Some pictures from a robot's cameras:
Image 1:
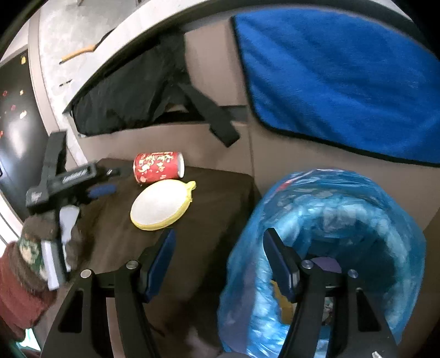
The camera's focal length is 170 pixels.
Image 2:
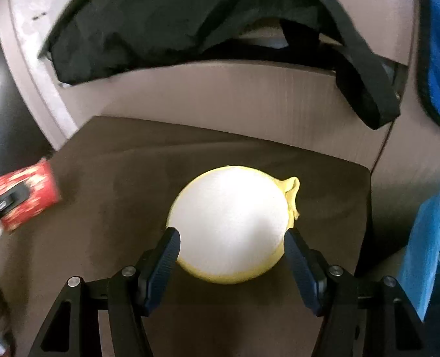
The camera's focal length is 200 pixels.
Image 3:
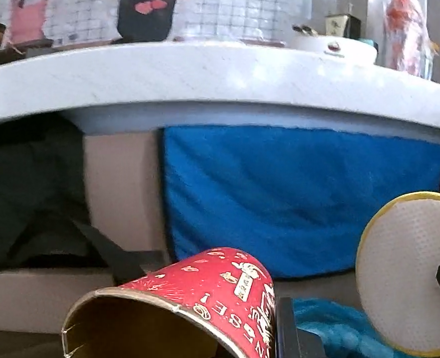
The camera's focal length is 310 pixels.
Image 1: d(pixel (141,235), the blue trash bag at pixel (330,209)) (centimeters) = 27.8
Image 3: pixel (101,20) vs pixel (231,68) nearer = pixel (231,68)
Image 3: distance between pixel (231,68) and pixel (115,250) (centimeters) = 21.0
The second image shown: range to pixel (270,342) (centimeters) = 10.2
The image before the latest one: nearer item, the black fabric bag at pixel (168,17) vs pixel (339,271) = pixel (339,271)
